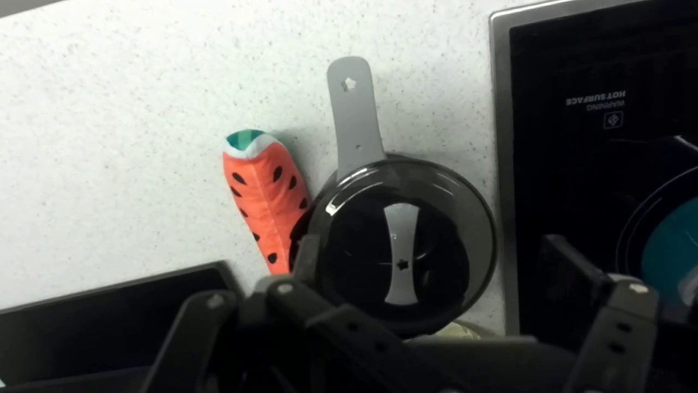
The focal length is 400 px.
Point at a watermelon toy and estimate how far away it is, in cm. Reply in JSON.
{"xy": [268, 202], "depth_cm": 26.3}
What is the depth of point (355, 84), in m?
0.205
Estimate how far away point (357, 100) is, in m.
0.206
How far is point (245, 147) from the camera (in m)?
0.235
